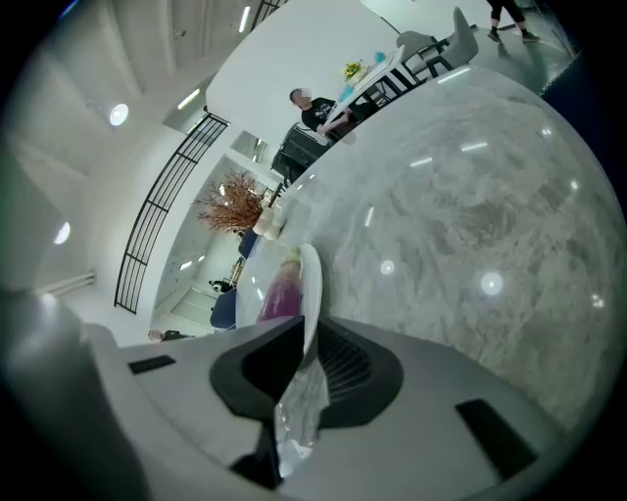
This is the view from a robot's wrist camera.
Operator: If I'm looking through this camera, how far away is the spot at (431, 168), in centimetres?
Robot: 11.0 centimetres
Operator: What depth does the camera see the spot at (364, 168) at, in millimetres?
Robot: 214 millimetres
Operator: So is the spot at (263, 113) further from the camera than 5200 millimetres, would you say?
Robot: No
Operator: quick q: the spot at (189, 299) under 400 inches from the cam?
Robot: Yes
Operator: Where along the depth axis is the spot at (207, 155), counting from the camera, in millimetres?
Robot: 3138 millimetres
